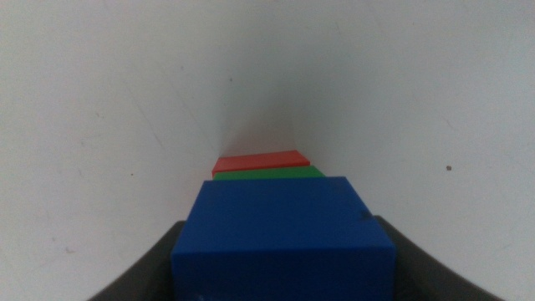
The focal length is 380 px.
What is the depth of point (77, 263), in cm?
23.3
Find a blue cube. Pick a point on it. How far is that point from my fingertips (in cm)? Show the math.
Where the fingertips would meet: at (283, 243), depth ~ 11.9 cm
Blue cube: at (281, 234), depth ~ 10.2 cm
Ahead = object depth - fingertip depth = 10.2 - 11.9 = -1.7 cm
Right of the fingertips ~ -0.1 cm
Down from the fingertips ~ -0.6 cm
Distance = sqrt(ahead**2 + right**2 + down**2) = sqrt((-1.7)**2 + (-0.1)**2 + (-0.6)**2) = 1.8 cm
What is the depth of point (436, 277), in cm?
8.0
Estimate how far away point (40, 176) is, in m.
0.227
